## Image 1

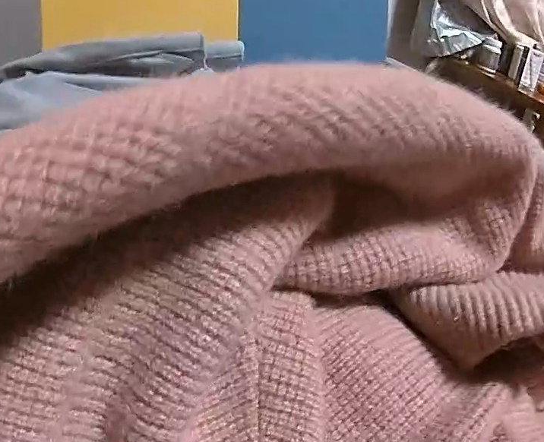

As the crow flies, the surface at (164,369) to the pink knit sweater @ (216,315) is 17mm.
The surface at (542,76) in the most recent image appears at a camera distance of 1271mm.
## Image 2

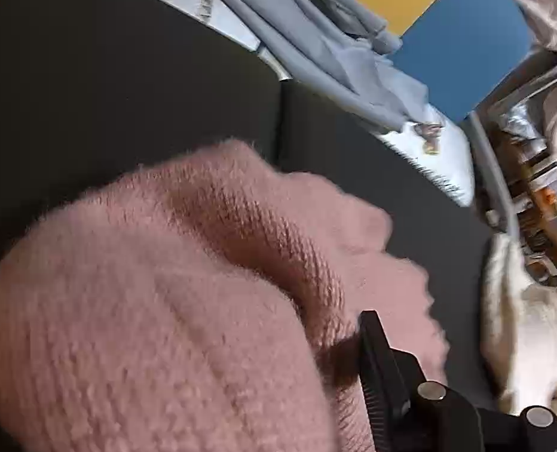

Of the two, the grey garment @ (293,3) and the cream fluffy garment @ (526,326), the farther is the grey garment.
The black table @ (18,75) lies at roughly 209mm from the camera.
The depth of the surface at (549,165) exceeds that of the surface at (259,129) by 841mm.
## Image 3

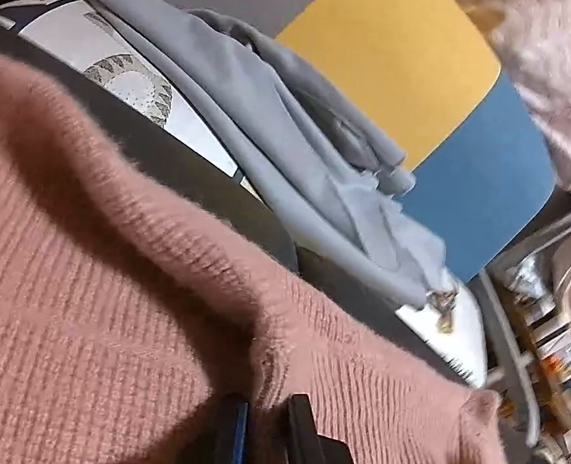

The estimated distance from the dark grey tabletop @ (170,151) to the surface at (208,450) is 173mm.
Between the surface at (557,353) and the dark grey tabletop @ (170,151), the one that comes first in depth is the dark grey tabletop @ (170,151).
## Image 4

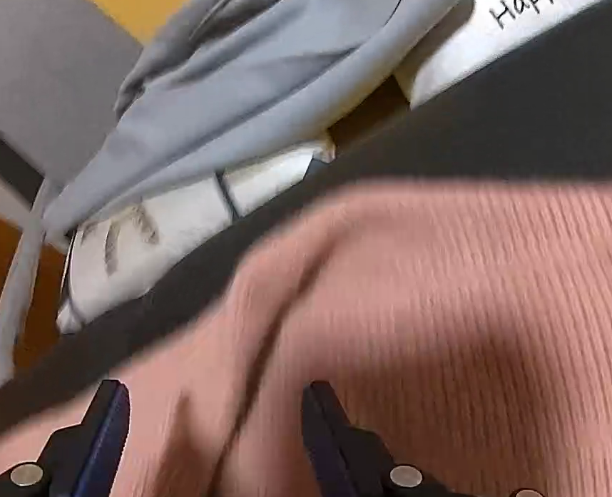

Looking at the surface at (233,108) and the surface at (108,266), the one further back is the surface at (108,266).
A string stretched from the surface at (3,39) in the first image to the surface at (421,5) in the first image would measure 1116mm.
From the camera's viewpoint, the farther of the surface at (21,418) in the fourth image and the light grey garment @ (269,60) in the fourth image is the light grey garment @ (269,60) in the fourth image.
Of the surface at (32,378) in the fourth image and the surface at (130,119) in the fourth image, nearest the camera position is the surface at (32,378) in the fourth image.
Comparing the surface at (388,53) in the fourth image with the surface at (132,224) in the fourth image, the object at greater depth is the surface at (132,224) in the fourth image.
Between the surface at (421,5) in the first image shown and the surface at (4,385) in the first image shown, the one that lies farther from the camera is the surface at (421,5) in the first image shown.
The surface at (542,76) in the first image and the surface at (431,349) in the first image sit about 1494mm from each other.
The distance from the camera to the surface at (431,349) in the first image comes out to 141mm.
